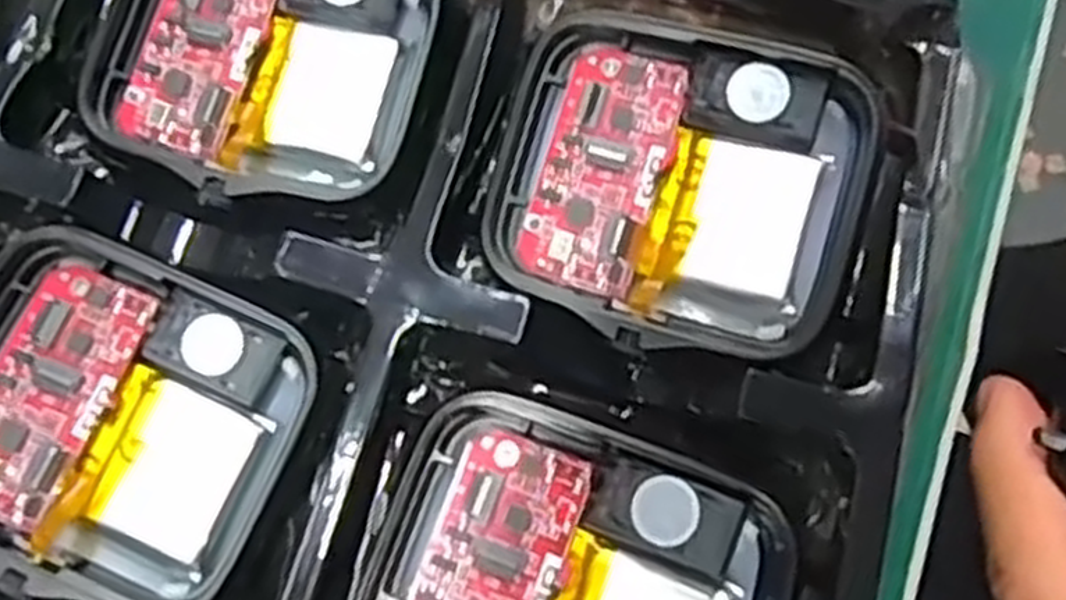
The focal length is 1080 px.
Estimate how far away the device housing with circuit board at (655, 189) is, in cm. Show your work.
Edges: (500, 150), (857, 228)
True span ≈ 4.4 cm
Span in the image = √((857 - 500)² + (228 - 150)²) = 365 px
Distance from the camera = focal length × true span / span in the image = 1080 × 4.4 / 365 = 13.0 cm
